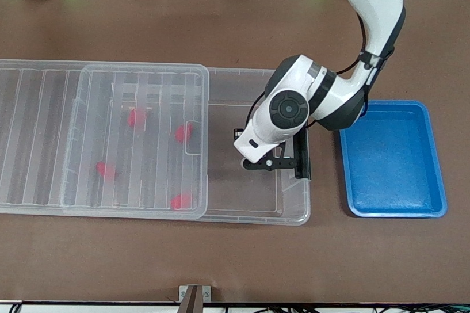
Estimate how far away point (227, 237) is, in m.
1.02
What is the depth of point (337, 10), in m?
1.26
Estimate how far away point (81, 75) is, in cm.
98.8
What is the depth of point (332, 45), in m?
1.22
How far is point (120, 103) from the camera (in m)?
0.96
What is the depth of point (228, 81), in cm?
118.4
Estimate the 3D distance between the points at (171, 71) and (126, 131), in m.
0.20
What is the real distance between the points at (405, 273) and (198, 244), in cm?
54.7
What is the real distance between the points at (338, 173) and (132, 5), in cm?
85.8
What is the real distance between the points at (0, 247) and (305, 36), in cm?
111.4
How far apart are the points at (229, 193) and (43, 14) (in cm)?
87.1
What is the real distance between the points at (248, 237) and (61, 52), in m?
0.83
